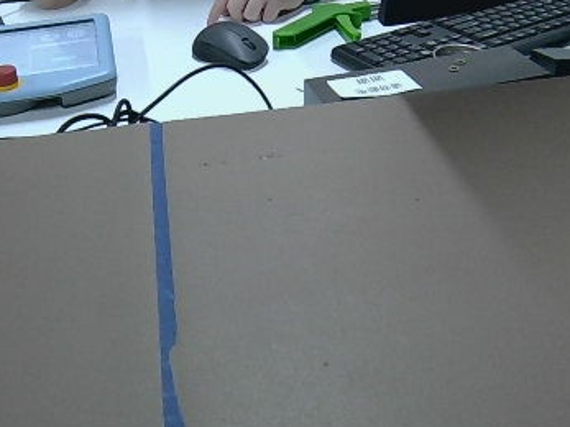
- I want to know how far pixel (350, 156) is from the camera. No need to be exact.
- approx. 57cm
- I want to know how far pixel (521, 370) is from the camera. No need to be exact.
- approx. 39cm
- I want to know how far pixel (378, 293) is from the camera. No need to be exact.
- approx. 44cm
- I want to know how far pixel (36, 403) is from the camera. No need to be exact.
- approx. 37cm
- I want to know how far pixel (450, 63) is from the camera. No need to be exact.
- approx. 79cm
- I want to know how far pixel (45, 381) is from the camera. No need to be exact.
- approx. 39cm
